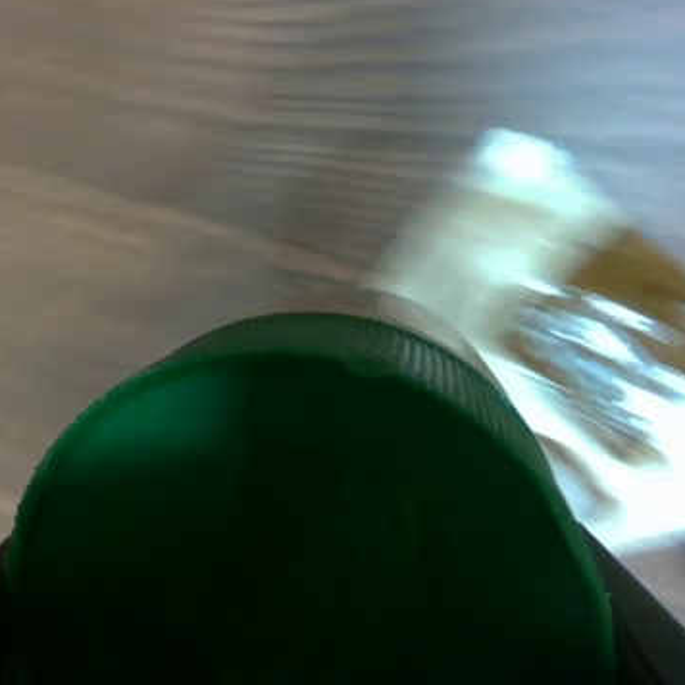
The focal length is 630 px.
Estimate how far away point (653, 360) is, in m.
0.232
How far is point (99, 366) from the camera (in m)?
0.287
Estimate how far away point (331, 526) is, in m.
0.067
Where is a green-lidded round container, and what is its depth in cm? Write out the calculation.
Pixel: (297, 524)
Edge pixels: (25, 497), (560, 497)
Size in pixels = 560 − 25 = 535 px
Real size ≈ 5.8 cm
Distance = focal length × real size / size in pixels = 630 × 5.8 / 535 = 6.8 cm
